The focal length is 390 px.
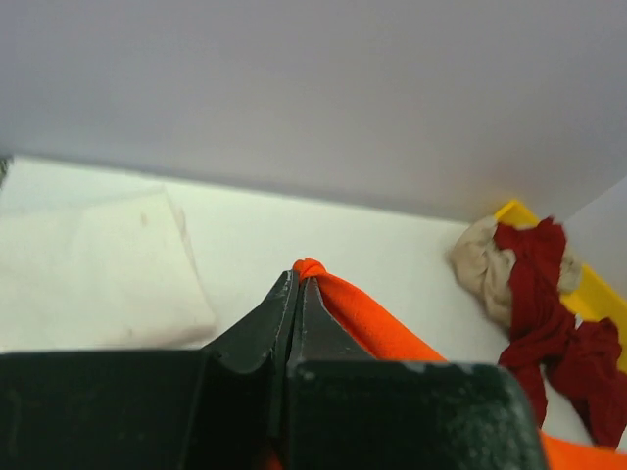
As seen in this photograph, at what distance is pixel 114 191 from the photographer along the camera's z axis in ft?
1.97

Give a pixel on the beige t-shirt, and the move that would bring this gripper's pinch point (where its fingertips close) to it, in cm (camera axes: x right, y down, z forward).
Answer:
(485, 264), offset (32.1, 2.9, 54.8)

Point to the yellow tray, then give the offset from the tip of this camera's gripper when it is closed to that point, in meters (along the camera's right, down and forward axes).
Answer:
[519,211], offset (0.468, -0.080, 0.700)

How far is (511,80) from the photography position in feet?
1.90

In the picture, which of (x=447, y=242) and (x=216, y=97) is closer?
(x=216, y=97)

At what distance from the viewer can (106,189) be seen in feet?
1.96

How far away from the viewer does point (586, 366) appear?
0.63 meters

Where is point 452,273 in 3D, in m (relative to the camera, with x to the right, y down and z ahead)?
(0.274, 0.067, 0.749)

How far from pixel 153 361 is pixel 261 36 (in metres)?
0.52

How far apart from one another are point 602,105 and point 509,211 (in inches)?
10.61

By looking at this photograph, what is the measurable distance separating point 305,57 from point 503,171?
480 millimetres

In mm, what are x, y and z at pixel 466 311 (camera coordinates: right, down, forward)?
(286, 133, 707)

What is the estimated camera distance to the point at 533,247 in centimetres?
81.0

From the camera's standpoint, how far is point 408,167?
0.72 metres

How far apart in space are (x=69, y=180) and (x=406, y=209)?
0.62 metres

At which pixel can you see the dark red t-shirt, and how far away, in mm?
[549,313], 653 mm

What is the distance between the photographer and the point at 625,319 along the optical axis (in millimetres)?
781

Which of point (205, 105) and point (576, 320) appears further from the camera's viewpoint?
point (576, 320)

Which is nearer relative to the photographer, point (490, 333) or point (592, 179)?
point (490, 333)

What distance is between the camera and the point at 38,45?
44.8 centimetres
